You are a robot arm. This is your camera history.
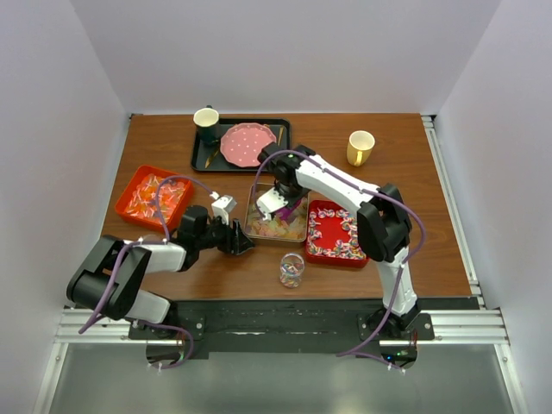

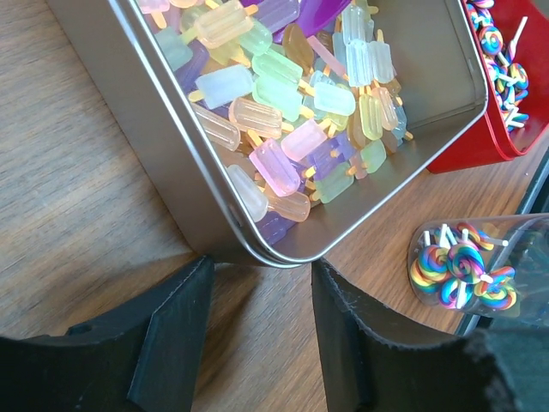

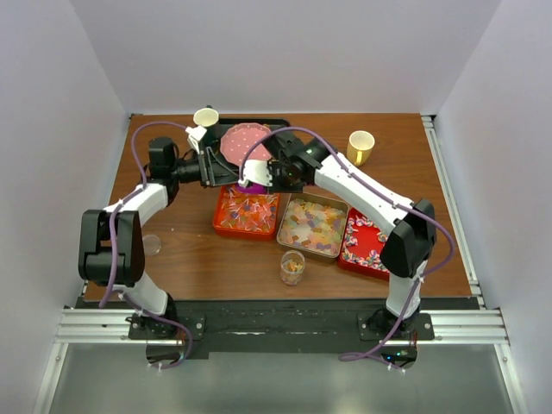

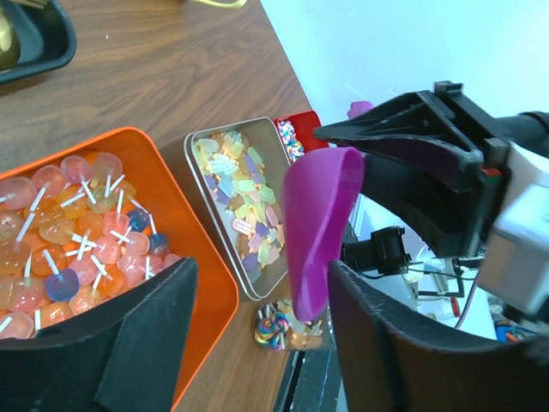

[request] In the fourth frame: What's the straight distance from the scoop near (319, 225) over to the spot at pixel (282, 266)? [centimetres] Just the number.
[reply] 28.5
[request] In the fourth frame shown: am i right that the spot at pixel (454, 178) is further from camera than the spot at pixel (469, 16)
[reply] nope
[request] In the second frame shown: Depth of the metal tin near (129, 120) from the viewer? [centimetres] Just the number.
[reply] 12.6
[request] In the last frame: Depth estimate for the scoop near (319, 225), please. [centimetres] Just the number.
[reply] 16.4
